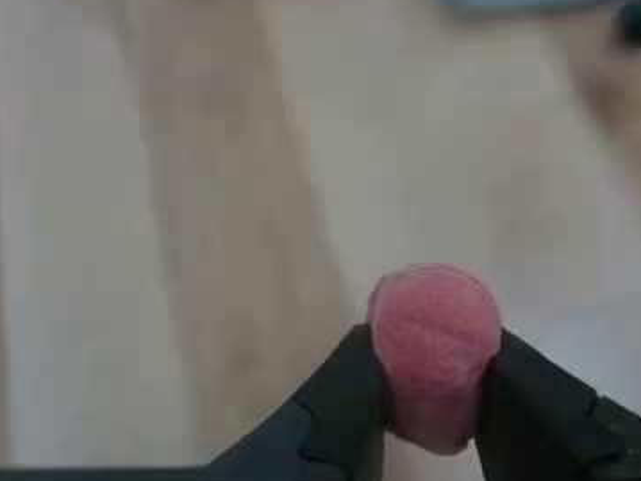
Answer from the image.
Please give distance of the surface at 461,369 from the surface at 563,424. Report lengths in cm. Format: JSON
=> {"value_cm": 2.3}
How far does the camera sit from the surface at 461,369? Report lengths in cm. Format: JSON
=> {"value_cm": 8.6}
Tell me the distance between the surface at 441,372 and the surface at 272,353. Report lengths in cm. Format: JSON
=> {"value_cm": 7.2}
Can you tell if the surface at 70,451 is more than 20 centimeters away from the camera? Format: JSON
=> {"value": false}
Is the camera more than 7 centimeters away from the surface at 272,353? Format: JSON
=> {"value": true}
how far away is the surface at 100,84 from the camera in this shot
Report lengths in cm. Format: JSON
=> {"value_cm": 19.0}
Guess how far the surface at 441,372 is from the lens. Report lengths in cm. Format: JSON
=> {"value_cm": 8.6}
How far do you reckon the surface at 77,276 is from the surface at 70,451? Report lengths in cm. Format: JSON
=> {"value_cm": 4.6}
